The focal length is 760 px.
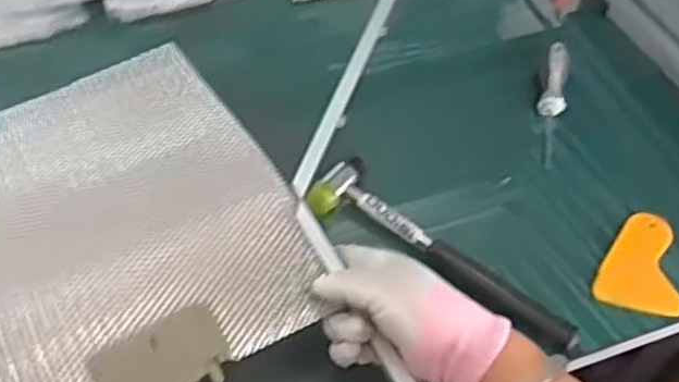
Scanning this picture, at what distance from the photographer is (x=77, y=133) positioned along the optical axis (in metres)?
0.637

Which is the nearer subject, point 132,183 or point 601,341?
point 132,183

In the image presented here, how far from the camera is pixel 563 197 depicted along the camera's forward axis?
964mm

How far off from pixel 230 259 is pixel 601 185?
514 millimetres

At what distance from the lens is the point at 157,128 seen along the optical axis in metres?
0.630

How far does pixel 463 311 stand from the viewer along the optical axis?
500 mm

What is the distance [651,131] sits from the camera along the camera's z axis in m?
0.817

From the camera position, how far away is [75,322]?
0.503 meters

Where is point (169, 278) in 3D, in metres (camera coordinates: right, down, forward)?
(-0.121, 0.062, 0.529)

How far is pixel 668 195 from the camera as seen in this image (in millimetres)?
805

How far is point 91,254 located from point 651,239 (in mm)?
462

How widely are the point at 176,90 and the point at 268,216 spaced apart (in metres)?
0.169

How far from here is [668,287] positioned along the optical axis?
2.074 ft

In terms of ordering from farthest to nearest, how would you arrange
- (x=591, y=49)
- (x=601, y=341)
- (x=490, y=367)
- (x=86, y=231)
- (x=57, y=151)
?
(x=601, y=341) → (x=591, y=49) → (x=57, y=151) → (x=86, y=231) → (x=490, y=367)

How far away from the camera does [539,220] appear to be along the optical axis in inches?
40.57

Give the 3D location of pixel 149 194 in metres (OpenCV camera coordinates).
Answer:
(-0.147, 0.003, 0.580)

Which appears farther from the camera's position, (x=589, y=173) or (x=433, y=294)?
(x=589, y=173)

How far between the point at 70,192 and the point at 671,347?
920 mm

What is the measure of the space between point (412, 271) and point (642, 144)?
0.424 metres

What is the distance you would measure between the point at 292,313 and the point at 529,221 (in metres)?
0.606

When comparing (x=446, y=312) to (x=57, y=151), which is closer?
(x=446, y=312)

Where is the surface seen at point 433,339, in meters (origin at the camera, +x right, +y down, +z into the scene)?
(0.060, 0.096, 0.490)

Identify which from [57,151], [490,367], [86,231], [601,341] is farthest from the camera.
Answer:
[601,341]
